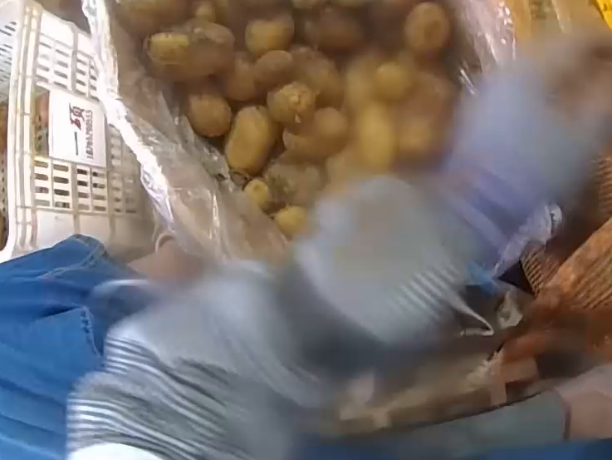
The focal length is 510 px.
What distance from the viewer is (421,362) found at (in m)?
0.621

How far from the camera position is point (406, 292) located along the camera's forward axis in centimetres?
22.6

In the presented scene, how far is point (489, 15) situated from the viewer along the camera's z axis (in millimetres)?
401

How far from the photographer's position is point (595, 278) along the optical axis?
334 millimetres

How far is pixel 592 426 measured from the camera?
1.469ft

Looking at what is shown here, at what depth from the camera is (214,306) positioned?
242mm
